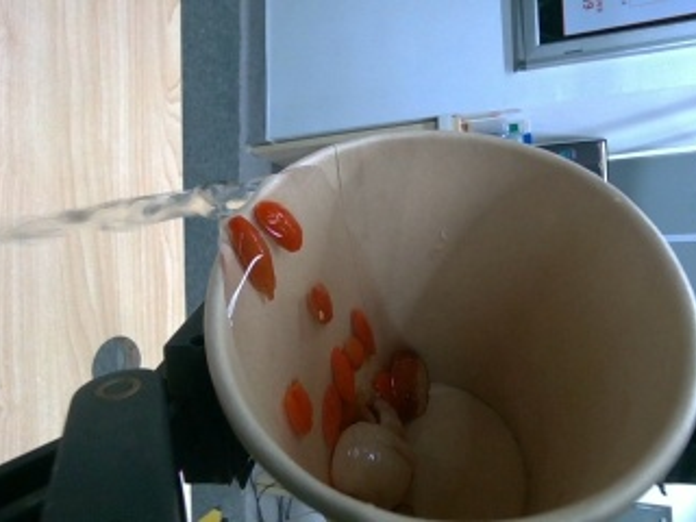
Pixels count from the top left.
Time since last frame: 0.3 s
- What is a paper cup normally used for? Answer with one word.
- Drinking
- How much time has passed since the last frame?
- 0.3 seconds
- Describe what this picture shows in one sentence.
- A tilted paper cup held by a black gripper is pouring out clear liquid, with red berries and a pale round item still inside it.
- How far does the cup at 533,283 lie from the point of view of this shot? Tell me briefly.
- From the lens, the cup at 533,283 is about 10.6 centimeters away.
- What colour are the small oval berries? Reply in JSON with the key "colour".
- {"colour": "red"}
